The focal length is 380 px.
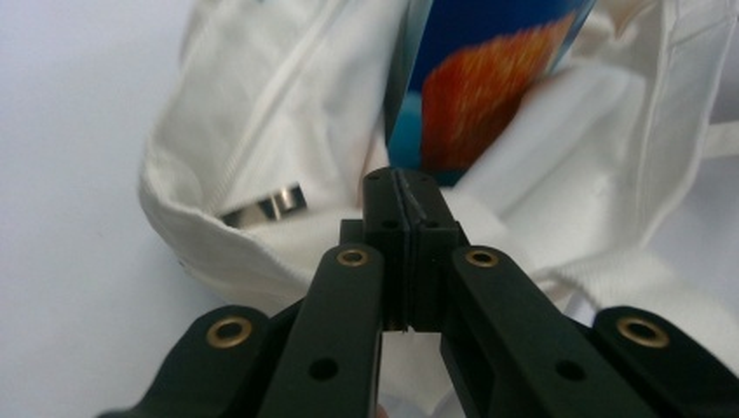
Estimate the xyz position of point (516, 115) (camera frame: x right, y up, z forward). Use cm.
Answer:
(6.7, 4.3, 17.2)

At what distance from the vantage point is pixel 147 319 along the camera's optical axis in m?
0.164

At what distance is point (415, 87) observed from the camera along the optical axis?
13.5cm

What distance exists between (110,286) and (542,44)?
20.7 cm

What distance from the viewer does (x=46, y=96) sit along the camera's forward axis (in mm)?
212

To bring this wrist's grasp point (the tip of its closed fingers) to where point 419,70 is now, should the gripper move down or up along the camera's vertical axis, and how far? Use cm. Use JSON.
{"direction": "up", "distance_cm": 4.9}

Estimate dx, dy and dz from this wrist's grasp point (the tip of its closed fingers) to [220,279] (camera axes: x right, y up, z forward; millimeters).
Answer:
(-59, -21, 13)

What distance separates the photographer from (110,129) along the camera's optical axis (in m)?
0.208

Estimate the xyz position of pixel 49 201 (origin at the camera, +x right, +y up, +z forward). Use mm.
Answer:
(-156, 4, 183)

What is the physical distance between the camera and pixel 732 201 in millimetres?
260

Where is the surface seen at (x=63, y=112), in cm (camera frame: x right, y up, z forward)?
(-17.0, 5.4, 20.9)

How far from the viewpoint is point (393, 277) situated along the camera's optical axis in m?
0.087

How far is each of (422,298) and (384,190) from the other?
0.032 meters

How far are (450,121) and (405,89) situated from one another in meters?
0.031

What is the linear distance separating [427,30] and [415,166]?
0.231 ft

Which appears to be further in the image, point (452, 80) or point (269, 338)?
point (452, 80)

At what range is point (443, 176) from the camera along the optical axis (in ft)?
0.635

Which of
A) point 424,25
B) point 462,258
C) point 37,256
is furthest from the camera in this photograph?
point 37,256

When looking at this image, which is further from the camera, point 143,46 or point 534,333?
point 143,46

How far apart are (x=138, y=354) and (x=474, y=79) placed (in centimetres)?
17.5

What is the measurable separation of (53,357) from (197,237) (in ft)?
0.353

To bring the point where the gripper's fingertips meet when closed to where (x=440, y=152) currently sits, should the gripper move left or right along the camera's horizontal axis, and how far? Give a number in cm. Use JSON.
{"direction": "right", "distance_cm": 2.3}

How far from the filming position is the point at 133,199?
19.0 centimetres

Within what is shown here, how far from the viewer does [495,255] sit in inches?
3.13

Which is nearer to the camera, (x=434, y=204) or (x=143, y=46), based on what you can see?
(x=434, y=204)

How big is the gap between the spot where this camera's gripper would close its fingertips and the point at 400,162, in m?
0.063

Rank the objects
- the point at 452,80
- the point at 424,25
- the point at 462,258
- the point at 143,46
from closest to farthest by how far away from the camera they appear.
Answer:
the point at 462,258, the point at 424,25, the point at 452,80, the point at 143,46
